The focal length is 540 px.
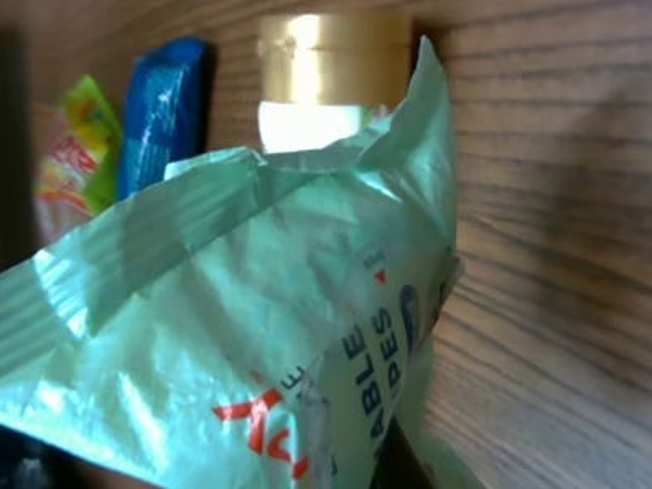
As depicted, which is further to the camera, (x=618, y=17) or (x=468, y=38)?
(x=468, y=38)

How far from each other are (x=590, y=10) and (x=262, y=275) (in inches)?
4.78

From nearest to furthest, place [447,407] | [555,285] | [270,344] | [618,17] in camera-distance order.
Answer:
1. [270,344]
2. [618,17]
3. [555,285]
4. [447,407]

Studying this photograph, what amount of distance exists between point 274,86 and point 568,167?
3.53 inches

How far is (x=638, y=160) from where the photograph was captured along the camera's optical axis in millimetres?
136

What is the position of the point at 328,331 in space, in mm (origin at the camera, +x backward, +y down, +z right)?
(-65, 11, 0)

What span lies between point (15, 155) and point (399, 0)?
0.462 meters

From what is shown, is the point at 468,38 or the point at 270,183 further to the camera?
the point at 468,38

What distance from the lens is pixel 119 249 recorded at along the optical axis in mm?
73

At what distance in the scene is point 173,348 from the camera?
0.209 feet

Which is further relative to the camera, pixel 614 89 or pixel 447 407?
pixel 447 407

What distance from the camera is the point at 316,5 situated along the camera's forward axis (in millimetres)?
208

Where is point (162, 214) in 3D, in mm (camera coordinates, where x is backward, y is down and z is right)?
(-77, -4, -24)

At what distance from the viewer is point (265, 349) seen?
0.063m

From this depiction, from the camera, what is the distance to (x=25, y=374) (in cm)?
7.0

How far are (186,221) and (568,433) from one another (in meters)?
0.136

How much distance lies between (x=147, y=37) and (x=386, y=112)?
0.215 meters

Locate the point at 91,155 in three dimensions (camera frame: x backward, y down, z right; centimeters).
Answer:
(-31.1, -5.3, -14.0)

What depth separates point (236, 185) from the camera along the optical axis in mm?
82

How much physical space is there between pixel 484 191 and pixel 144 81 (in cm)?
18.4

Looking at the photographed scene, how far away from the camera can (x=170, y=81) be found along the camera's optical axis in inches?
9.99

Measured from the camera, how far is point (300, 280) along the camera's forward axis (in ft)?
0.228

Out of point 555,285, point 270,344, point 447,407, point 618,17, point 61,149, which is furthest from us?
point 61,149
